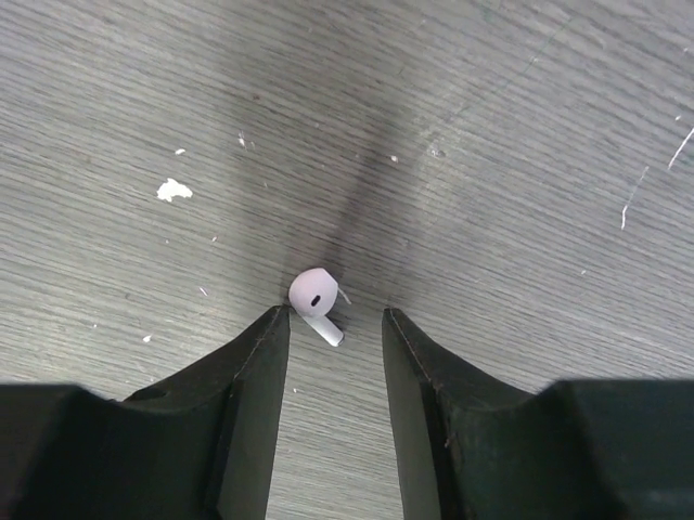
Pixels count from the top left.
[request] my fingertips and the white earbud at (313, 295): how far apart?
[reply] roughly 0.012 meters
